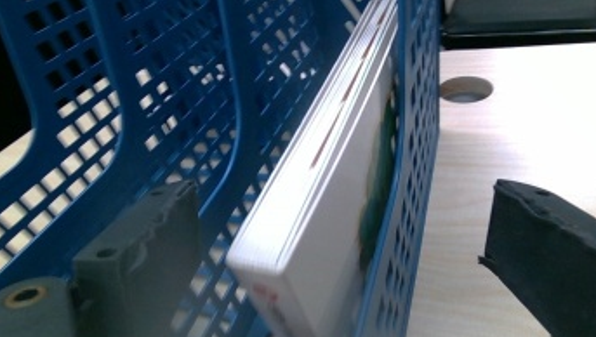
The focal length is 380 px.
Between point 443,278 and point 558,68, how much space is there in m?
0.27

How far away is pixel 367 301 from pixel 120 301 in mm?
81

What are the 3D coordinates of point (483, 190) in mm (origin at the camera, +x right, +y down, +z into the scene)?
(131, 15, 260)

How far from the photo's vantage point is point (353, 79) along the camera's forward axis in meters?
0.14

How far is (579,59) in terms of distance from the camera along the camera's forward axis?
358 mm

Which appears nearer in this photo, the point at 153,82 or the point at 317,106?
the point at 317,106

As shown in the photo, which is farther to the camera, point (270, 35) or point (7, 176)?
point (7, 176)

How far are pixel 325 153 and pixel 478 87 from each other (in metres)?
0.31

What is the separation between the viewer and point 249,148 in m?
0.21

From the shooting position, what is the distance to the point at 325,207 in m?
0.10

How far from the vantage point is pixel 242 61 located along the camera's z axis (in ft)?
0.65

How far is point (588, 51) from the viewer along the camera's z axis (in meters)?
0.36

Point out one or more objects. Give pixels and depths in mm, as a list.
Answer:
- book (332, 221): 108 mm

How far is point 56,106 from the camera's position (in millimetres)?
275

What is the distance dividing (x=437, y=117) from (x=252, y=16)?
152 millimetres

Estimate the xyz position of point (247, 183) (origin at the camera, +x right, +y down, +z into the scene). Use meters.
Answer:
(-0.027, 0.008, 0.206)

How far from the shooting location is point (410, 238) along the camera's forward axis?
7.79 inches
